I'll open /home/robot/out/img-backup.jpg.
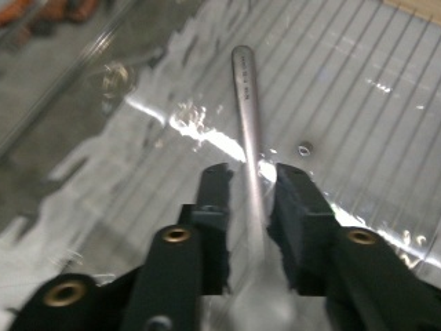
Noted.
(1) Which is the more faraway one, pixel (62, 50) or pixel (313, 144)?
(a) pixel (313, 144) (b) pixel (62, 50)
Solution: (a)
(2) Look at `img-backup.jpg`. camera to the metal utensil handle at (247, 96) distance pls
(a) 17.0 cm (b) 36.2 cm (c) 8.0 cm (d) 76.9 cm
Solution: (a)
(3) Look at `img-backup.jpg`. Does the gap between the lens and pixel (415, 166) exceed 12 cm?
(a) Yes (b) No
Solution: (a)
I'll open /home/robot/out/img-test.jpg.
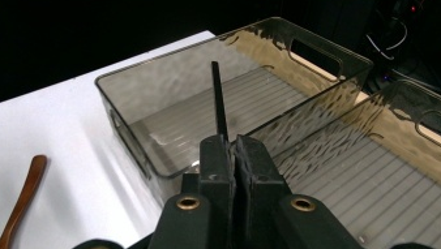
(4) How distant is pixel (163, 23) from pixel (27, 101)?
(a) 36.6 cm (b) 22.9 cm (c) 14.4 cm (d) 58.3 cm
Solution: (d)
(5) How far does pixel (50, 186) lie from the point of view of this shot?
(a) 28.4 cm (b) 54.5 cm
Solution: (a)
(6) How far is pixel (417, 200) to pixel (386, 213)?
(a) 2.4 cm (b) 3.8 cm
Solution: (b)
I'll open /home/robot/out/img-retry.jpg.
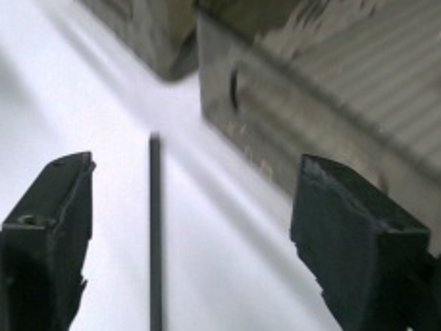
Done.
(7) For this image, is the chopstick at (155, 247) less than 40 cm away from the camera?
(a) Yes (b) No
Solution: (a)
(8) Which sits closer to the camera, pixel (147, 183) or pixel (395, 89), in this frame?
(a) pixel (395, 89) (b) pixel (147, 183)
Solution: (b)
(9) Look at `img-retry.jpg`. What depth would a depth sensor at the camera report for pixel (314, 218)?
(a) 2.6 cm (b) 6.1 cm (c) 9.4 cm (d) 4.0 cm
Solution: (c)
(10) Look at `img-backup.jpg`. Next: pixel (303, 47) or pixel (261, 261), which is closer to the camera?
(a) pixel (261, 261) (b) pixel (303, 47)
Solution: (a)
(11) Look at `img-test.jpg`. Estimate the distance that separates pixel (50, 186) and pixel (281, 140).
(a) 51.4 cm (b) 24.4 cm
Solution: (b)
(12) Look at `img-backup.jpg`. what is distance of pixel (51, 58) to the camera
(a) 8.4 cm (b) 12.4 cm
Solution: (b)
